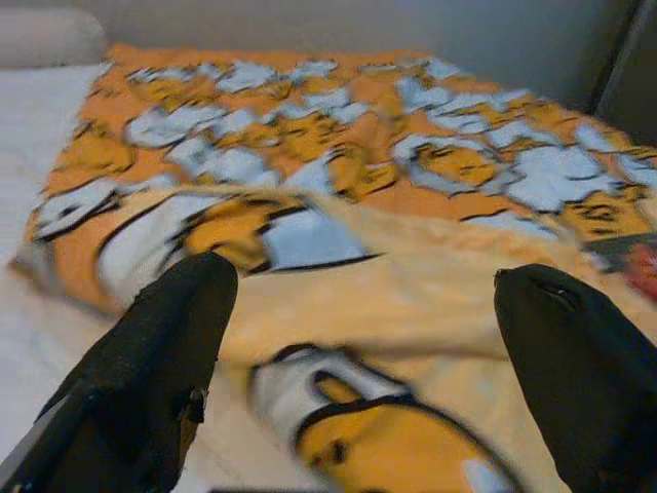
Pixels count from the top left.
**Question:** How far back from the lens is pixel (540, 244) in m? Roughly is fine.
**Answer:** Close to 0.36 m.

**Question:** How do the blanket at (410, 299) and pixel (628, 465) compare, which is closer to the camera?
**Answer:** Pixel (628, 465) is closer to the camera.

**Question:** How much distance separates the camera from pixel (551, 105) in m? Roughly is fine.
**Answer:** The depth is 0.82 m.

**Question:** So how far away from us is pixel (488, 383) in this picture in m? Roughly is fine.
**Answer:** Depth: 0.22 m.

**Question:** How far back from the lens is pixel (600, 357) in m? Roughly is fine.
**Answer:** Around 0.07 m.

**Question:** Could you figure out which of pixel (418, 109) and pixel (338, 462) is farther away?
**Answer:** Pixel (418, 109) is more distant.

